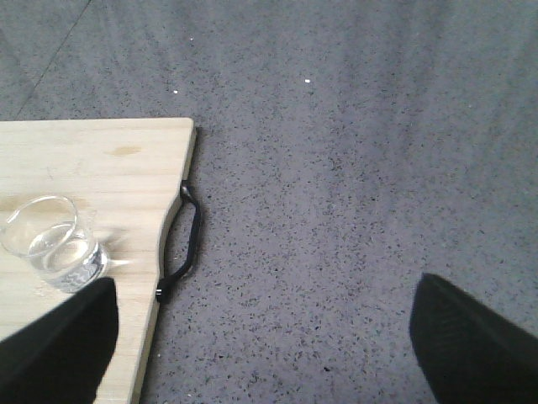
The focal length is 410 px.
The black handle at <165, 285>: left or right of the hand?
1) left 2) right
1)
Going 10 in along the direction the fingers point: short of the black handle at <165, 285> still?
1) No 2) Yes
1)
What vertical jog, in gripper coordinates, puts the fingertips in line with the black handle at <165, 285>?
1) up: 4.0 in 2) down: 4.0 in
2)
